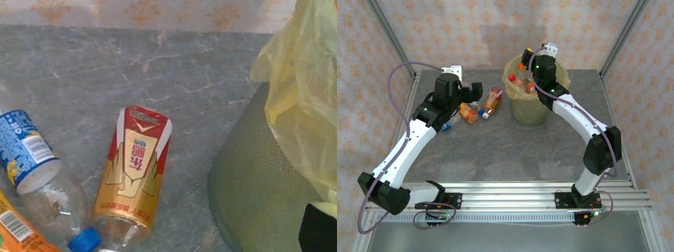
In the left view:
Question: how far ahead along the gripper direction is the red-and-gold bottle located at x=134, y=175
(in centimeters) No need to be exact.
Answer: 24 cm

Question: How far forward until the jaws are level with the yellowish bag located at x=315, y=105 in centimeters? No need to be exact.
Answer: 13 cm

Question: find the forward offset of the blue-label bottle located at x=22, y=147 from the fingertips along the gripper's pointing direction
(in centimeters) No need to be exact.
Answer: 25 cm

